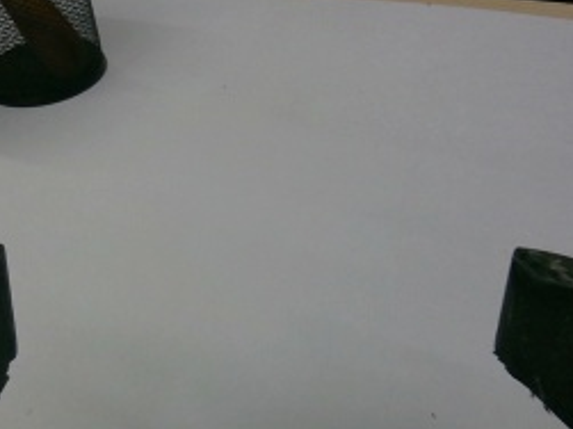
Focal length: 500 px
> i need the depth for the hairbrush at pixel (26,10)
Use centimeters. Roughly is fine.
25 centimeters
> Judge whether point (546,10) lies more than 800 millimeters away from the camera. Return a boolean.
false
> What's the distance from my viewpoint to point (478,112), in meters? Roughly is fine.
0.29 meters
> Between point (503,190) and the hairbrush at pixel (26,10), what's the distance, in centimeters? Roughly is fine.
26 centimeters
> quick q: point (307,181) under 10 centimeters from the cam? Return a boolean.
false
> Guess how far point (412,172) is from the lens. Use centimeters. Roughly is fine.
25 centimeters
